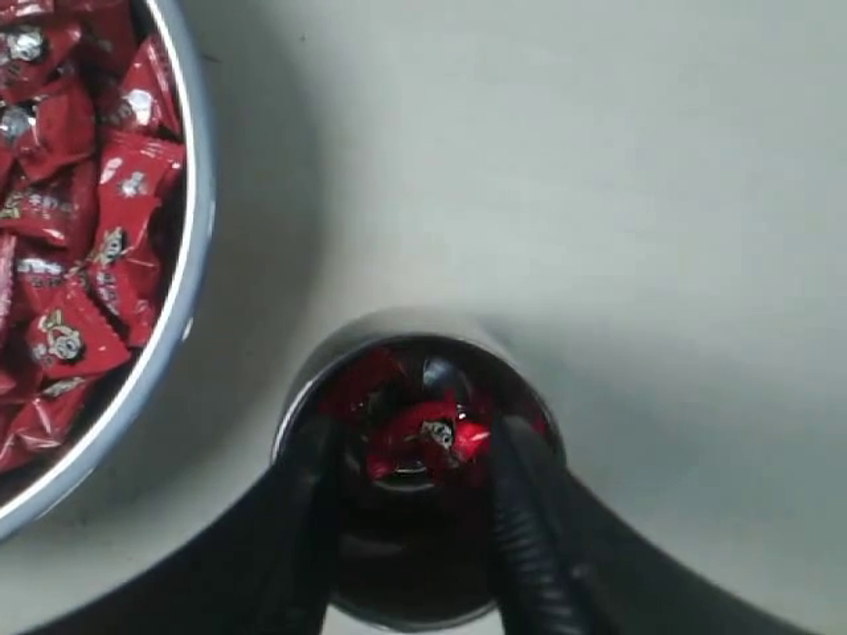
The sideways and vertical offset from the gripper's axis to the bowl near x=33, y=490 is 103 mm left and 40 mm down.
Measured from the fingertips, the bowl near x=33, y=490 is 120 mm away.
